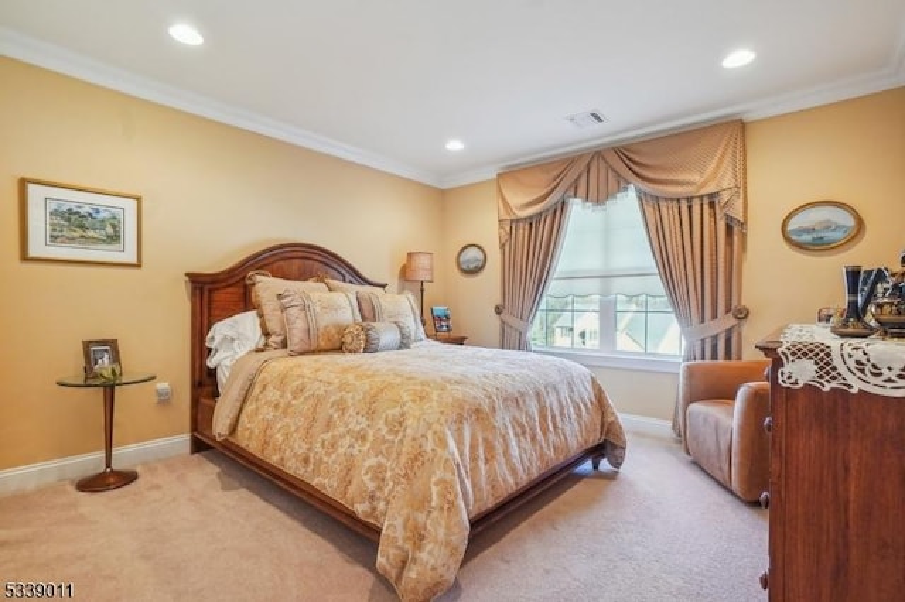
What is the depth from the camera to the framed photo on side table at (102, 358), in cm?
261.3
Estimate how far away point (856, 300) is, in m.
1.223
